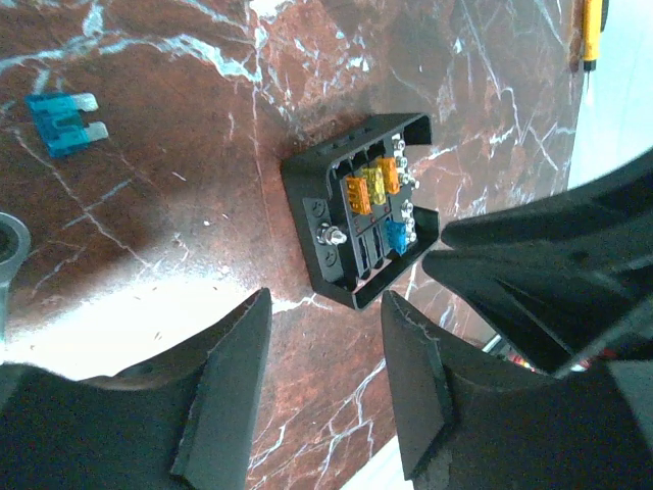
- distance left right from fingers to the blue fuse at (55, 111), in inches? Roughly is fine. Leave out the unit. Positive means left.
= 3
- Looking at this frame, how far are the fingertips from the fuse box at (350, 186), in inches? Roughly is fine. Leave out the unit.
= 3
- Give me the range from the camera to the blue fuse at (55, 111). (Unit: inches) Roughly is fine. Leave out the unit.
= 5
